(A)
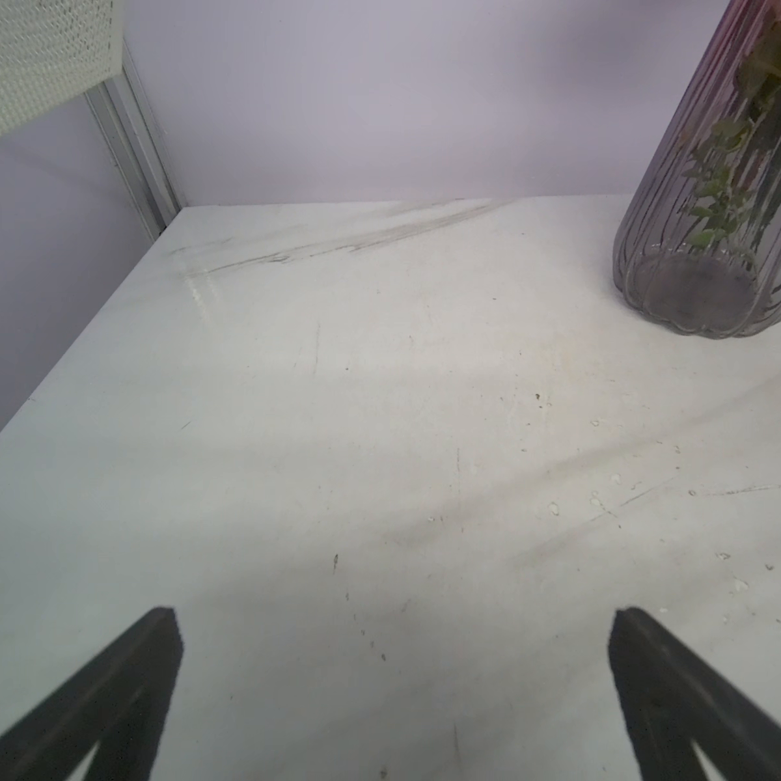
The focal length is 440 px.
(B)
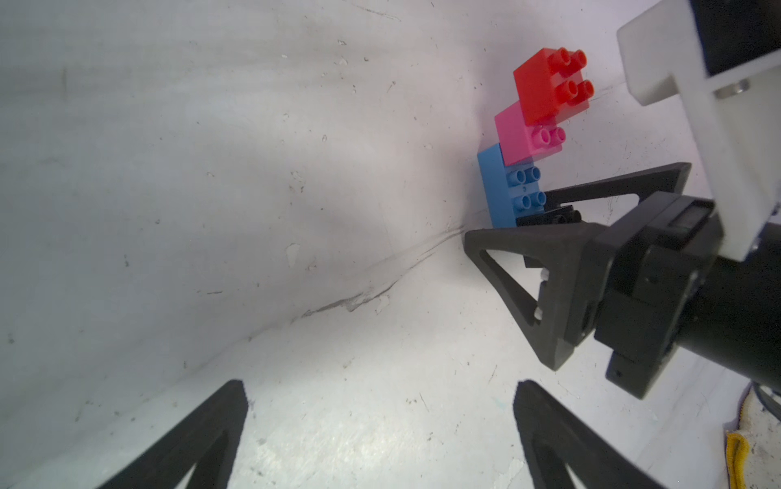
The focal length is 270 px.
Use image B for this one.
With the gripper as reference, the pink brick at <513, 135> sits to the right.
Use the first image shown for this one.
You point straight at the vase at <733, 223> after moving 16.5 cm right and 5.7 cm up.
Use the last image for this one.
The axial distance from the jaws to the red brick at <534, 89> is 11.5 cm.
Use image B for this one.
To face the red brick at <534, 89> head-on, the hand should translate 8.6 cm right and 9.0 cm up.
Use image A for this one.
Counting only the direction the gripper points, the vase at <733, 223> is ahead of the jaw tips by 16.5 cm.
